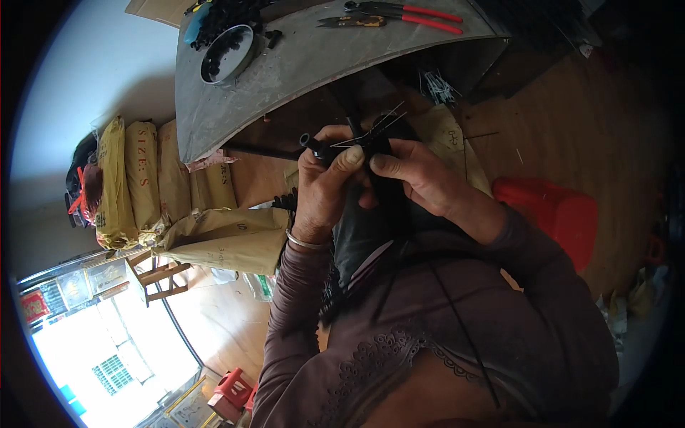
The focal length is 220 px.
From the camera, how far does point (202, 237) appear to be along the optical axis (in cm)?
95.9

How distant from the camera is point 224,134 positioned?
35.0cm

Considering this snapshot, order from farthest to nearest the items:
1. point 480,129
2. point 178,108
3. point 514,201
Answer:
point 480,129 > point 514,201 > point 178,108

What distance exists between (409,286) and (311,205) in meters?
0.154

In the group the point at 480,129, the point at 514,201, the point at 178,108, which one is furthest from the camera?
the point at 480,129

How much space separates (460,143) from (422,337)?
41.36 inches

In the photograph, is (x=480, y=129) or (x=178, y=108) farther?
(x=480, y=129)

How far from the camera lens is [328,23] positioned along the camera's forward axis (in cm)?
27.5

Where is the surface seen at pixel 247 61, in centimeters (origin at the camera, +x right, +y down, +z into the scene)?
(-18.9, -28.9, 31.5)

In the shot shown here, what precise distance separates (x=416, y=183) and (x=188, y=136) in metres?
0.471

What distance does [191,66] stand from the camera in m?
0.361

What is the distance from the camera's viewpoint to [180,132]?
1.247ft

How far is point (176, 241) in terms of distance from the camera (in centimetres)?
87.4

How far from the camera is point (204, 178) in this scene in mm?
1080

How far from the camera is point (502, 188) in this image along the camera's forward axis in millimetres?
852

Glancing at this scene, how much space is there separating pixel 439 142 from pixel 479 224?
0.890 meters

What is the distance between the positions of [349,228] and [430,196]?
0.922 ft

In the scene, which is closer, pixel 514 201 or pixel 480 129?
pixel 514 201

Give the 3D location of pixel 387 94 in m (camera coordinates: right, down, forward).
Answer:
(0.211, -0.602, 0.991)

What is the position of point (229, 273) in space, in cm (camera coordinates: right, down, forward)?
(-87.7, 46.1, 144.7)

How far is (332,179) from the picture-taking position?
21.9 cm

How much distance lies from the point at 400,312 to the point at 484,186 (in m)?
1.002

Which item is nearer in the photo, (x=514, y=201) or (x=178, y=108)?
(x=178, y=108)
